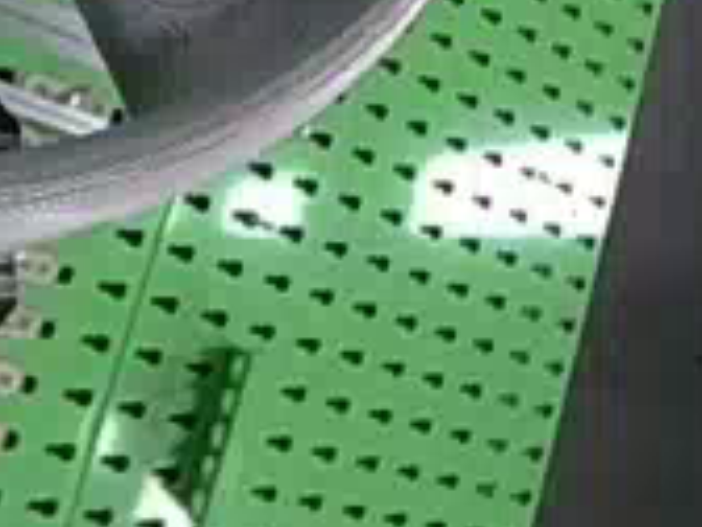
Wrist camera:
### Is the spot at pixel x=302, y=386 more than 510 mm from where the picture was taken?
Yep

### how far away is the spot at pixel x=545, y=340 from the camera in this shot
Approximately 1027 mm

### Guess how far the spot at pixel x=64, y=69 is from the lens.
Approximately 803 mm

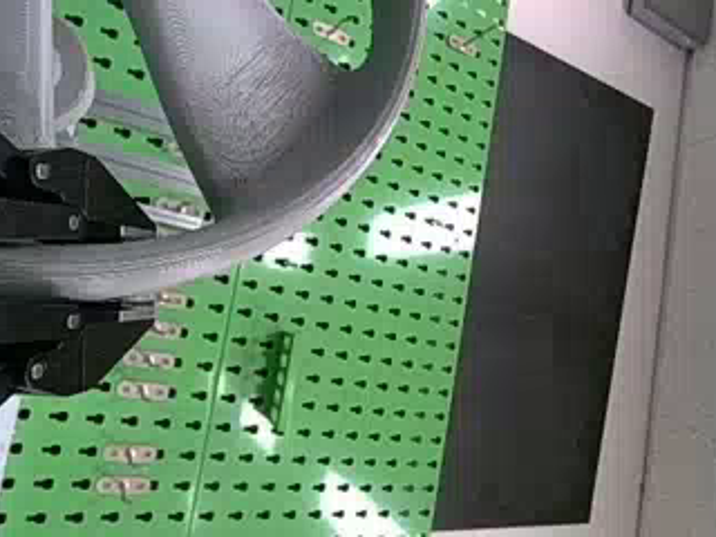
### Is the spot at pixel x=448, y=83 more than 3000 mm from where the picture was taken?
Nope

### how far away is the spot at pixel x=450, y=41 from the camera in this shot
Approximately 1051 mm

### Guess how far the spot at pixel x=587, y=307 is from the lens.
Approximately 1340 mm

